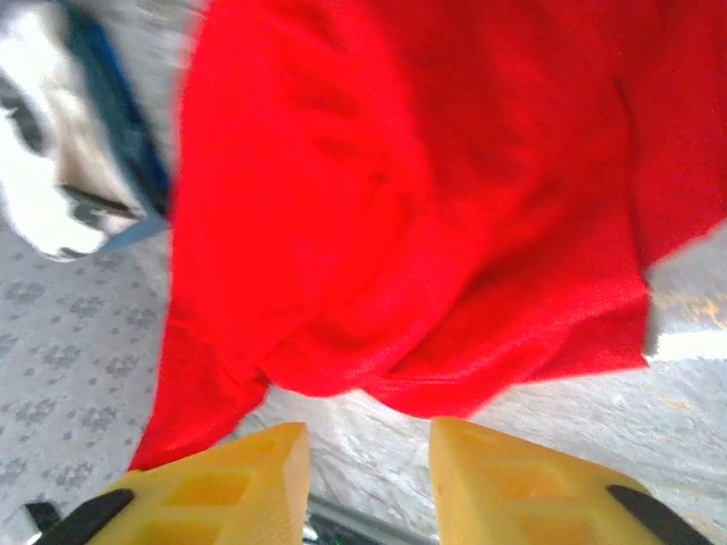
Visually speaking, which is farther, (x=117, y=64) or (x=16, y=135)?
(x=16, y=135)

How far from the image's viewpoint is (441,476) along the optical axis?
0.08 metres

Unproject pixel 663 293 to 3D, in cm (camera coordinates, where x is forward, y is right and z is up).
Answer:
(16.8, 11.5, -0.8)

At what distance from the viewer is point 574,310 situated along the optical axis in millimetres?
159

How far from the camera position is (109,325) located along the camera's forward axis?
2.455ft

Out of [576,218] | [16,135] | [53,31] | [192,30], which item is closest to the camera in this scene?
[576,218]

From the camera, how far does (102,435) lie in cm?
70.9

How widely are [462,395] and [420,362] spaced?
0.04 m

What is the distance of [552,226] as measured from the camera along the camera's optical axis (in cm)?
16.3

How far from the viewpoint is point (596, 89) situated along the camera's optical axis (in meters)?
0.14

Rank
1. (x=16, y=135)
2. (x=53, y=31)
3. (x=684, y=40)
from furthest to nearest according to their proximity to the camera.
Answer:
1. (x=16, y=135)
2. (x=53, y=31)
3. (x=684, y=40)

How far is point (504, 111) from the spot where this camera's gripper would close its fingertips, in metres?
0.11

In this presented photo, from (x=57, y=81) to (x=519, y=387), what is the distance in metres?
0.48

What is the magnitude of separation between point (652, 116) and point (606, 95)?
0.02m

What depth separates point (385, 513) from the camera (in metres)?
0.46

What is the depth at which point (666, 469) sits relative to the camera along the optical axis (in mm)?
200

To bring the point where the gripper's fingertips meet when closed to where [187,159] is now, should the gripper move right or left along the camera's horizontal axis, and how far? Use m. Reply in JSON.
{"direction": "left", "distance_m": 0.148}

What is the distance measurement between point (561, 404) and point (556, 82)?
159mm

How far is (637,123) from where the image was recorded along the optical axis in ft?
0.48

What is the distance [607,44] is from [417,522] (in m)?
0.41

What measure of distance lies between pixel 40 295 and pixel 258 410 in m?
0.41

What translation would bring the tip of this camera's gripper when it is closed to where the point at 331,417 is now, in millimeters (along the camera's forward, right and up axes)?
(350, -35, -109)

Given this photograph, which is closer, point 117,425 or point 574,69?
point 574,69

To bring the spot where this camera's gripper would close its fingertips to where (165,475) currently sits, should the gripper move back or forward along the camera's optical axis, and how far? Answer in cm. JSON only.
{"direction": "back", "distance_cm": 2.5}

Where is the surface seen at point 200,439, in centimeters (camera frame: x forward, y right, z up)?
(43.8, -16.4, -16.6)

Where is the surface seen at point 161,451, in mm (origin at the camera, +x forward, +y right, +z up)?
(432, -200, -175)
